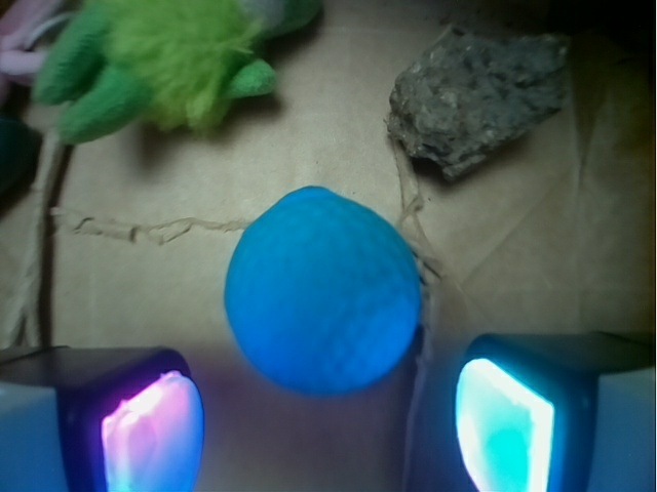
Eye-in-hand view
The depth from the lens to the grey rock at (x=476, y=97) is 7.1 cm.
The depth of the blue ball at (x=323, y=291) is 5.7 cm.
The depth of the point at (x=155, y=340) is 9.2 cm.
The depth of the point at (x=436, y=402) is 8.9 cm.
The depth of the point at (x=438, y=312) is 9.0 cm.
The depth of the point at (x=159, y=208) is 9.4 cm.
